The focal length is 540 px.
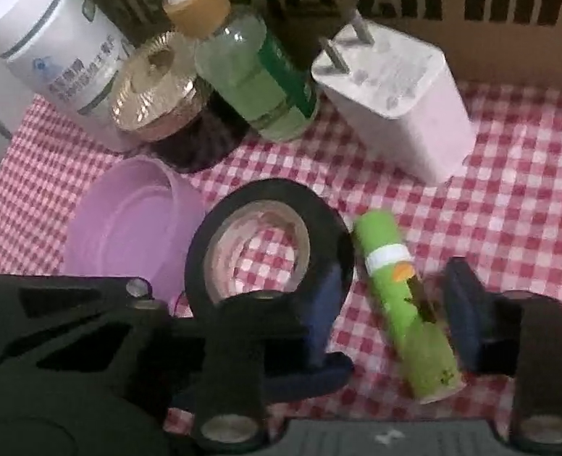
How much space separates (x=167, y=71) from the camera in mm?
231

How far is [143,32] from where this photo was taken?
27.1cm

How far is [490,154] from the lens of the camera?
0.599 feet

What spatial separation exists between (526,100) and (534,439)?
0.523 feet

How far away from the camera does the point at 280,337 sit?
0.090 metres

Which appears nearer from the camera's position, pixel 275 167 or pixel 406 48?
pixel 406 48

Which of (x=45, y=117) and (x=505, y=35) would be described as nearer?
(x=505, y=35)

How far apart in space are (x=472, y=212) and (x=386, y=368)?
0.199 feet

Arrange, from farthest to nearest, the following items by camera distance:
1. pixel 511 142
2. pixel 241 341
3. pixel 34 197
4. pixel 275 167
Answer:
pixel 34 197 → pixel 275 167 → pixel 511 142 → pixel 241 341

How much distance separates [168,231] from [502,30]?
14.6 cm

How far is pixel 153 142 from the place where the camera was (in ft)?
0.782

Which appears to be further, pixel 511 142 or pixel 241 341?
pixel 511 142

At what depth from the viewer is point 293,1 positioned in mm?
201

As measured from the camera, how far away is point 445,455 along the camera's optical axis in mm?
56

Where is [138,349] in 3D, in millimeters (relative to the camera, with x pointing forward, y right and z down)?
(83, -23, 19)

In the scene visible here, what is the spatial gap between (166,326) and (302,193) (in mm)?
112

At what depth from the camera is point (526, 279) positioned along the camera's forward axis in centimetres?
16.1

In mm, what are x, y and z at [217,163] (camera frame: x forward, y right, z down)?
(248, -29, -29)

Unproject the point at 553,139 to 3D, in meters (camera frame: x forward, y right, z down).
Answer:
(0.172, 0.095, -0.030)

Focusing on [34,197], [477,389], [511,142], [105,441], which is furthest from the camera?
[34,197]

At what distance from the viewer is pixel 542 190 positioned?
16.9 centimetres
